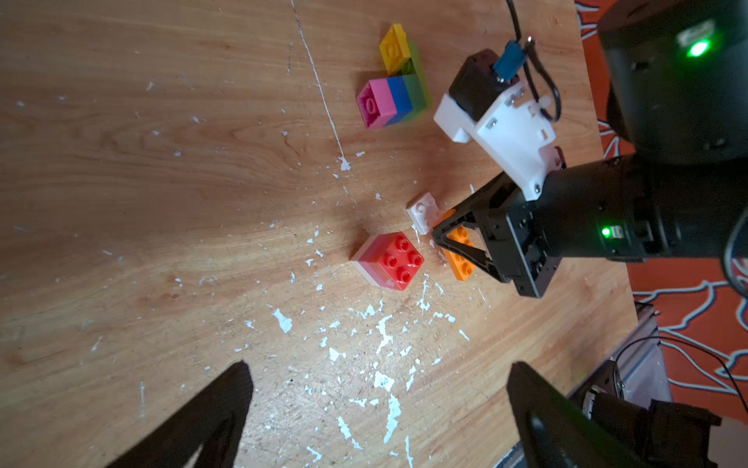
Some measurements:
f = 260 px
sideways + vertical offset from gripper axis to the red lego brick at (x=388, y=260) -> You'd move 0.7 centimetres to the right and 2.0 centimetres down.
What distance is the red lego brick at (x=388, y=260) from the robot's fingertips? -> My estimate: 10.2 centimetres.
